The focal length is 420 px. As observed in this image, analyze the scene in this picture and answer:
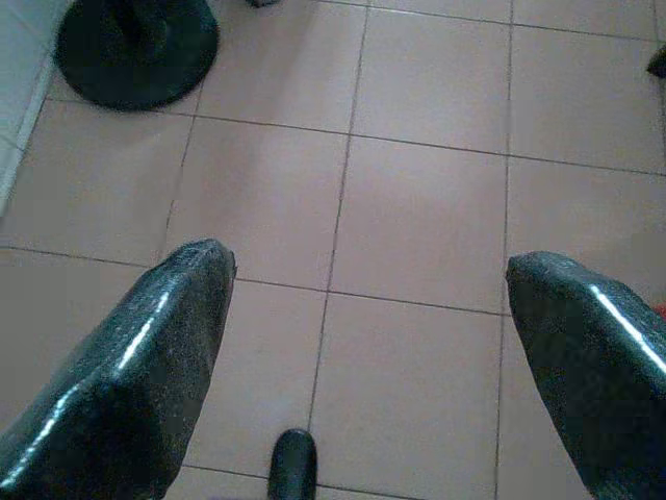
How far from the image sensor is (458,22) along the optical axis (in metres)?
0.891

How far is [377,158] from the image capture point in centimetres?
79.9

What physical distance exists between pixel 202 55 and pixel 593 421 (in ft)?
3.042

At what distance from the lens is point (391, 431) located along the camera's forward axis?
0.663 m

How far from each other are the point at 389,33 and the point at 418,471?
81.7 centimetres

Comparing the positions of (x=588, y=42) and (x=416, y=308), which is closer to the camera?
(x=416, y=308)

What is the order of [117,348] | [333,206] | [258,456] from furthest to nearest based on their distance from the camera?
[333,206], [258,456], [117,348]

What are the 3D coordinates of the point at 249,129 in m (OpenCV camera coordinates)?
(-0.161, -0.221, 0.811)

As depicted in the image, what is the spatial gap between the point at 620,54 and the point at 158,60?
0.948m

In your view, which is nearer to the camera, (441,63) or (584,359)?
(584,359)

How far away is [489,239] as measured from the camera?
76.4cm

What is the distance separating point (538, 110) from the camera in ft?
2.772

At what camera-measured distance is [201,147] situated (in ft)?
2.625

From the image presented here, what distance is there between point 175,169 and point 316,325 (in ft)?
1.286

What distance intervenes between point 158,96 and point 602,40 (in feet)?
3.022

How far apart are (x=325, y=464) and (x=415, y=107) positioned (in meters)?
0.654

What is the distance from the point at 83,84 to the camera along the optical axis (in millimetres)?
807

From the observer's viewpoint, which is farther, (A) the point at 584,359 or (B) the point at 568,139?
(B) the point at 568,139

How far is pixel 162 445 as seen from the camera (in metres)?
0.066

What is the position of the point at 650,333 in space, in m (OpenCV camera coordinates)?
(0.047, 0.013, 0.062)

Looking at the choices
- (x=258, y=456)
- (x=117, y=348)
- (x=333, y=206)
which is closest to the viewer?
(x=117, y=348)

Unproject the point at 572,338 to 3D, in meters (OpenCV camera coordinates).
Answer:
(0.041, 0.016, 0.073)

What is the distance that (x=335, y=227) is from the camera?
756mm
